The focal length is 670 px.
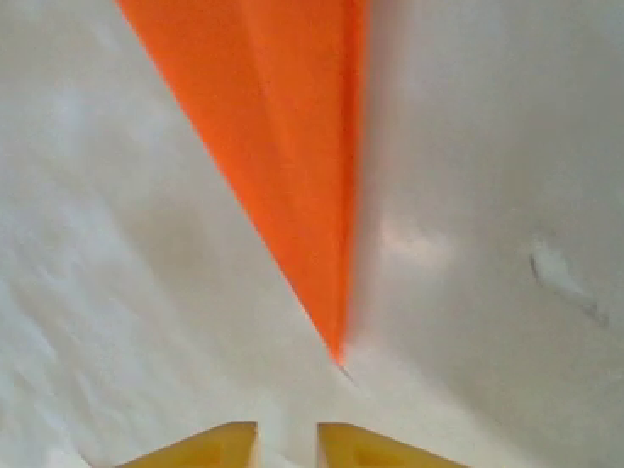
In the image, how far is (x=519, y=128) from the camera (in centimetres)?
8.7

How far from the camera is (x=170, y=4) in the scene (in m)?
0.12

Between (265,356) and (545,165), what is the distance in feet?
0.22

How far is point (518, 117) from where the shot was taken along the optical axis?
8.7 centimetres

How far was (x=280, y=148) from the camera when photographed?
112 mm

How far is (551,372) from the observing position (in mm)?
94

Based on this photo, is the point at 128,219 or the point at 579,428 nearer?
the point at 579,428

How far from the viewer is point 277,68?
0.355 feet

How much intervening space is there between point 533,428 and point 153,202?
83mm

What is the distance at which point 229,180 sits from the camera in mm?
122

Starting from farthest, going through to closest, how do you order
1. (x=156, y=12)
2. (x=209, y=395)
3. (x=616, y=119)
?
(x=209, y=395), (x=156, y=12), (x=616, y=119)

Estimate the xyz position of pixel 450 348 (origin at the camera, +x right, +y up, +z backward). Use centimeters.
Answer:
(2.1, -1.7, -10.3)

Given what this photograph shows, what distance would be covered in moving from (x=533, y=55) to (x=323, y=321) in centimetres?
5.6

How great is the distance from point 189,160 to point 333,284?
38mm

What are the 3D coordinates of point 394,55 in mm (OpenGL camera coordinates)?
(12, 26, -95)

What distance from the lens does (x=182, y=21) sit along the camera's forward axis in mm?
118

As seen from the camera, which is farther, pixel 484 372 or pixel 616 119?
pixel 484 372

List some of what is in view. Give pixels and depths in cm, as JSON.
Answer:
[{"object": "plane", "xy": [253, 44], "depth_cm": 11.0}]
